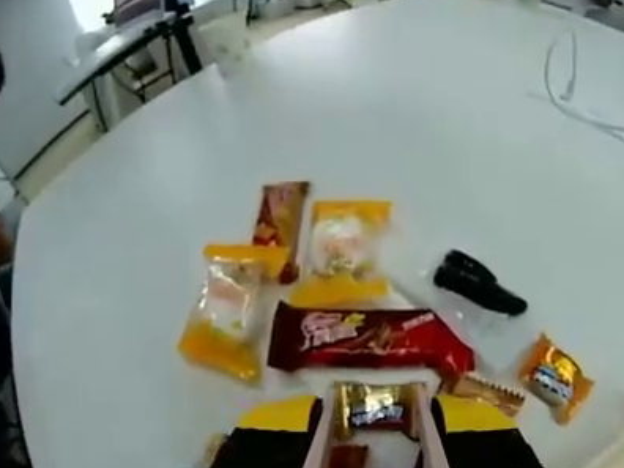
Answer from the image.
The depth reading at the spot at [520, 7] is 20.2 inches.
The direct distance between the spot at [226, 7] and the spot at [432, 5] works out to 62.6 inches.
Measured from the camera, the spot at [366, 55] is 15.0 inches away.
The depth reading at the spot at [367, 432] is 5.1 inches.
